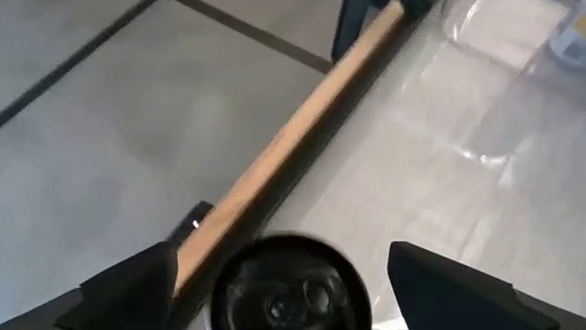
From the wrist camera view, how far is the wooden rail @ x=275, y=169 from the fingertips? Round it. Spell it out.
twenty centimetres
